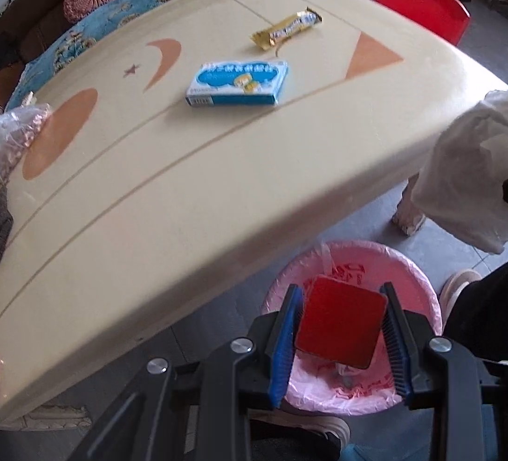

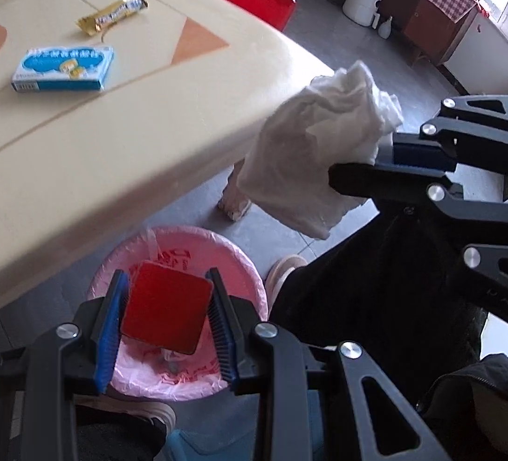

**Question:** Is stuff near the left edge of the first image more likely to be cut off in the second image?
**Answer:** Yes

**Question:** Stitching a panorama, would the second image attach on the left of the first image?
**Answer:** No

